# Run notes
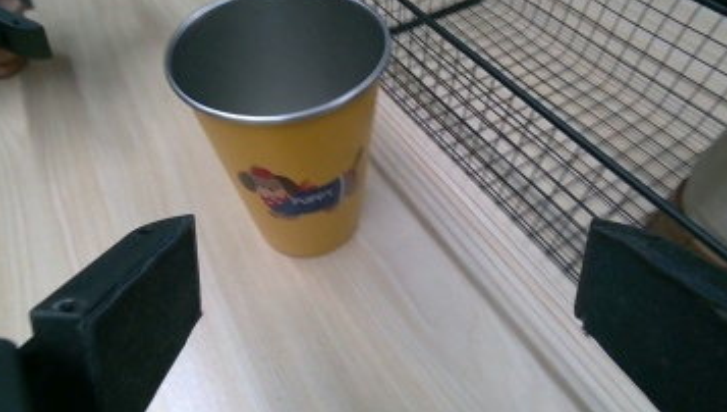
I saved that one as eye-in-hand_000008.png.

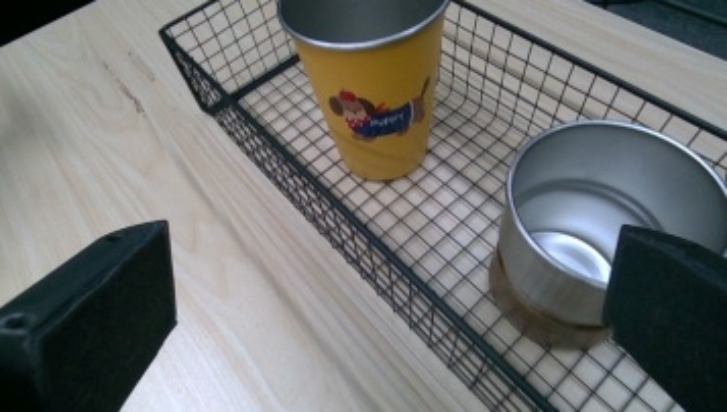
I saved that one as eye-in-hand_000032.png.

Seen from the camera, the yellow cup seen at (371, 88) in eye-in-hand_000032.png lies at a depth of 21 centimeters.
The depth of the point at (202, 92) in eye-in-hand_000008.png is 19 centimeters.
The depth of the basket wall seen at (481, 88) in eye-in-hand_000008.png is 32 centimeters.
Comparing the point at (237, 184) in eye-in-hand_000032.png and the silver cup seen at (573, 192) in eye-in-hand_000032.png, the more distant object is the point at (237, 184) in eye-in-hand_000032.png.
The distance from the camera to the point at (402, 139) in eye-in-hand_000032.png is 25 centimeters.
